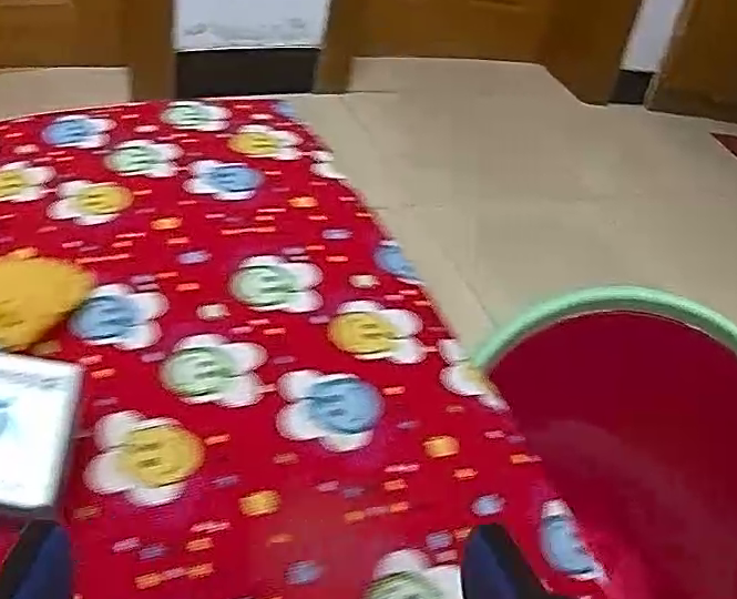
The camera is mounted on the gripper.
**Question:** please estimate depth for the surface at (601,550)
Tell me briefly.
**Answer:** 49.8 cm, roughly.

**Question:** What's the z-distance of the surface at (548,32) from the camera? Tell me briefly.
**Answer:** The depth is 205.8 cm.

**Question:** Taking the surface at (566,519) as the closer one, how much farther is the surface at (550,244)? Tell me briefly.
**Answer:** 113.0 cm, approximately.

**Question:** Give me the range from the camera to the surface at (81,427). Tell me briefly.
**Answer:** Depth: 22.8 cm.

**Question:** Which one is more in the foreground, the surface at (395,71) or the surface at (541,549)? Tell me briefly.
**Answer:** The surface at (541,549) sits closer.

